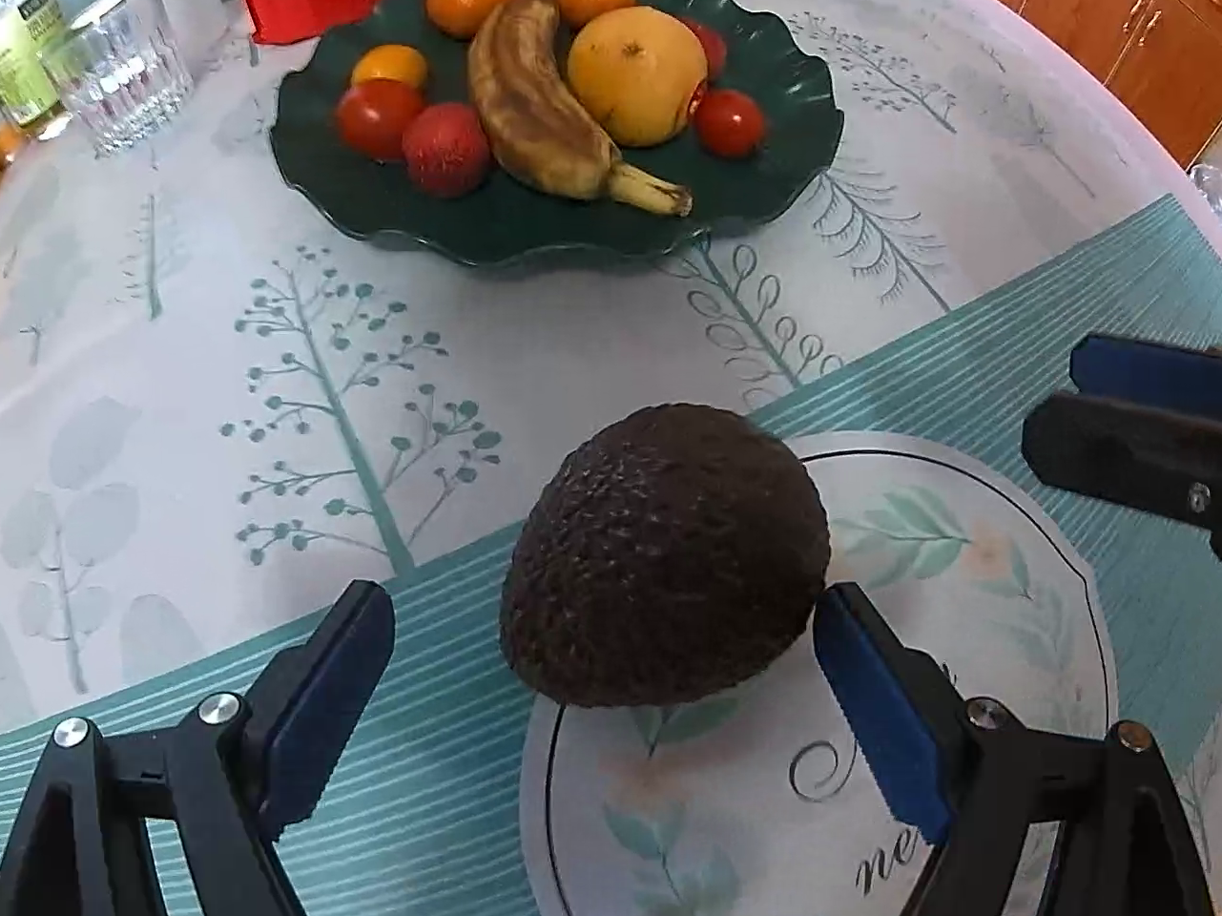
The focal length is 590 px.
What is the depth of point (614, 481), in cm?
10.1
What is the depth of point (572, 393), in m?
0.17
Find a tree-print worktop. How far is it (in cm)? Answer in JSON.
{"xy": [124, 376], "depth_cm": 16.7}
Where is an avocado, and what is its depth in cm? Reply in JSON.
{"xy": [665, 557], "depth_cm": 9.7}
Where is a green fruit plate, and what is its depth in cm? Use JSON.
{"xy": [792, 166], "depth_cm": 19.3}
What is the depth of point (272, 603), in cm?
14.0
